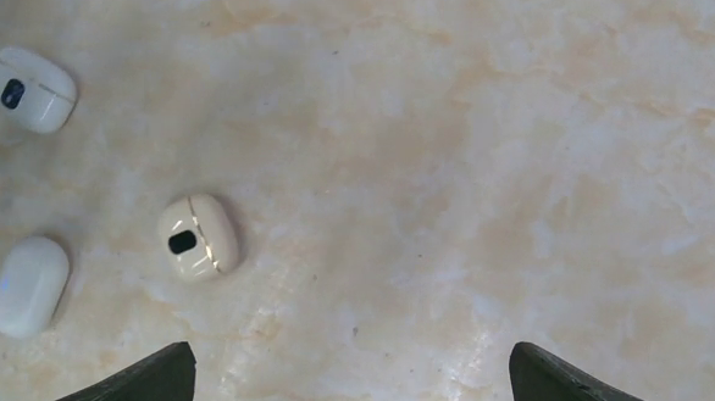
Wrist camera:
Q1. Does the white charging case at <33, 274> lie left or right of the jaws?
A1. Left for the white charging case at <33, 274>.

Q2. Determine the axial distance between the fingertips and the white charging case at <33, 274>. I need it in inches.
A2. 5.7 in or so.

